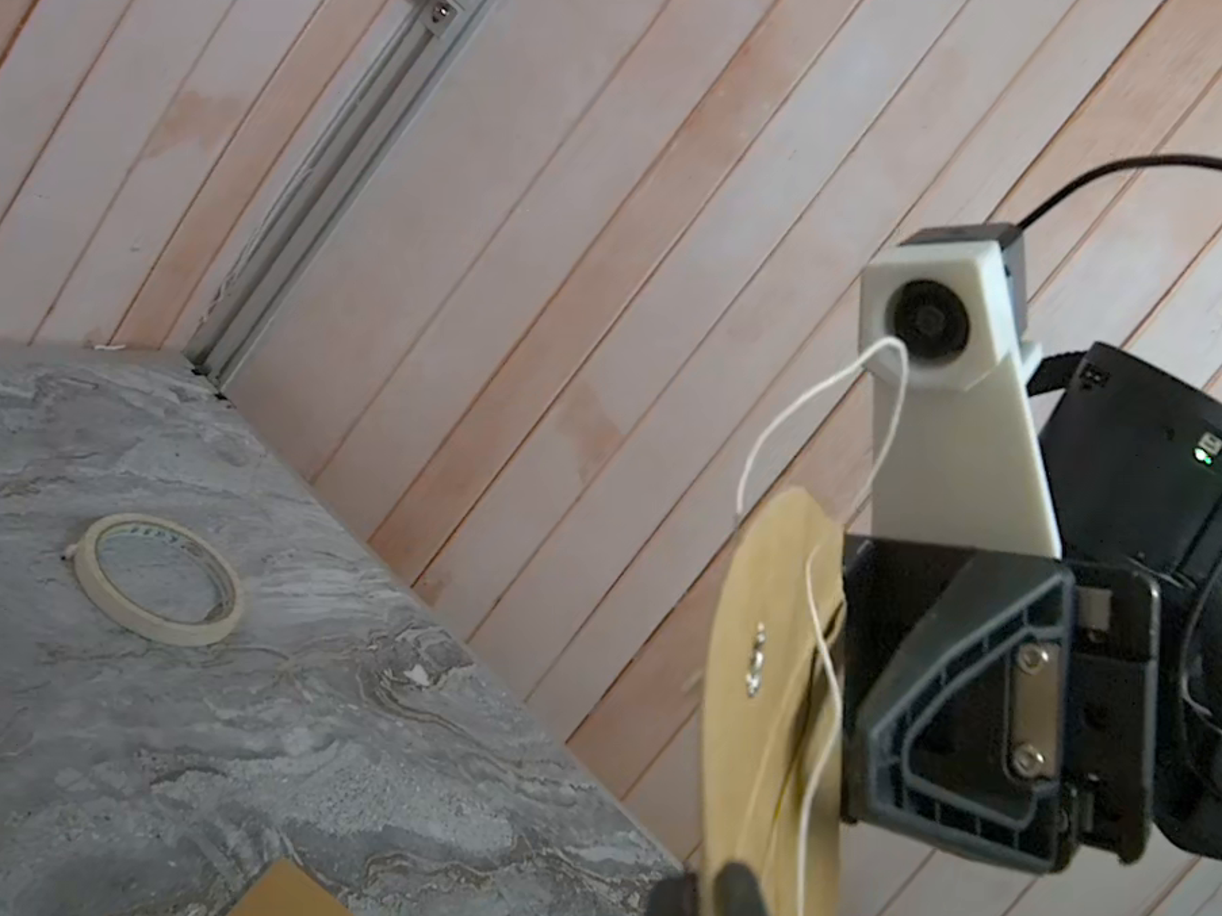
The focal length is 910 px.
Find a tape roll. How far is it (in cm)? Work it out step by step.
Pixel: (190, 633)
Edges: (88, 528), (231, 633)
Apparent size = √((231 - 88)² + (633 - 528)²) = 177 px
Real size ≈ 9.5 cm
Distance = focal length · real size / apparent size = 910 · 9.5 / 177 = 48.8 cm
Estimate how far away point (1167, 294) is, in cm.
70.0
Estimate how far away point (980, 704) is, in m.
0.209
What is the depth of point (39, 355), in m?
0.603
